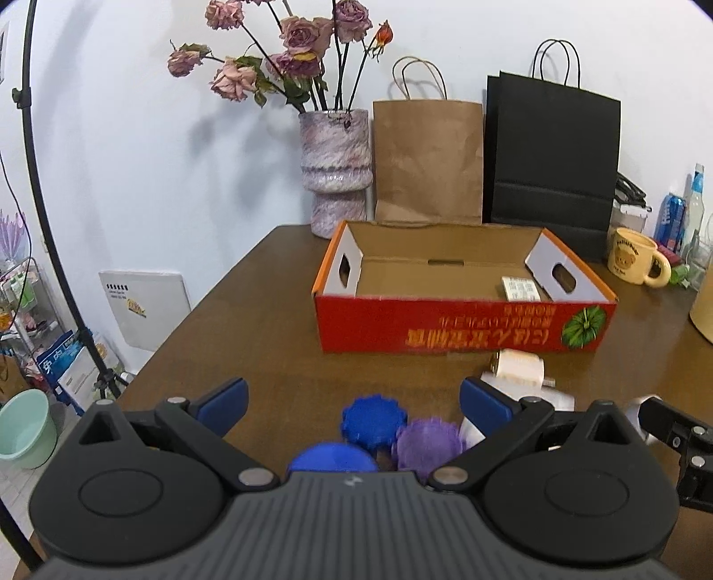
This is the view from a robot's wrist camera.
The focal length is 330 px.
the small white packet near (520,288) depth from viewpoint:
0.40 m
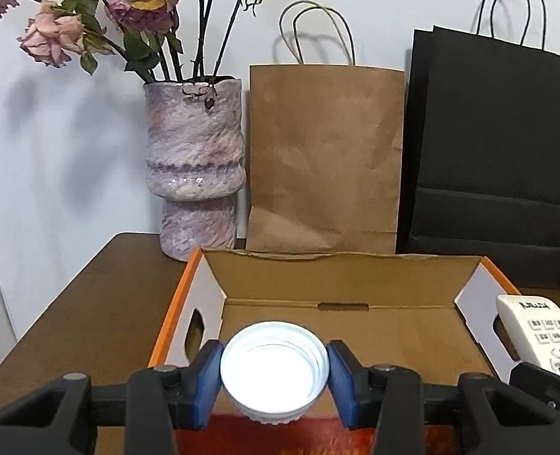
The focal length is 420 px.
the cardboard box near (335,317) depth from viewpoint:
0.44 m
